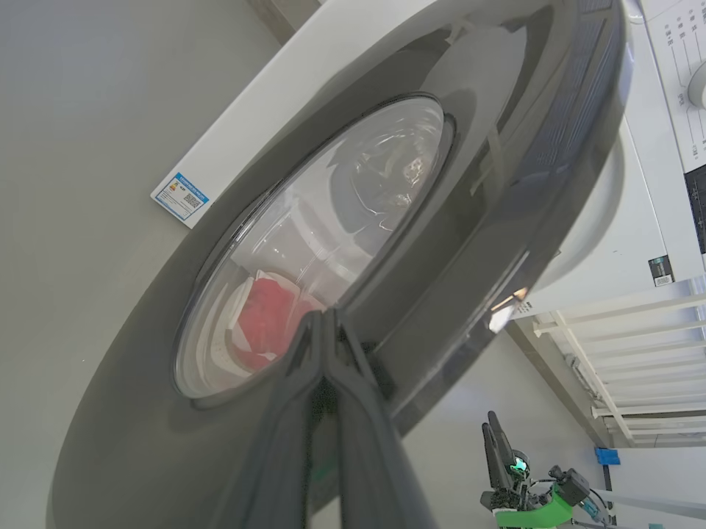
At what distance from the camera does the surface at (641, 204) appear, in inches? It's roughly 17.3in from the lens.
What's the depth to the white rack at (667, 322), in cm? Looks like 143.8cm.
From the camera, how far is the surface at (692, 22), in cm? Approximately 30.3cm.
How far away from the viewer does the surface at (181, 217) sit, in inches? 26.0in from the camera.
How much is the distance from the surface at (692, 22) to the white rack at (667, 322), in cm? My estimate is 154.0cm.
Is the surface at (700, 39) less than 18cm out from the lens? No
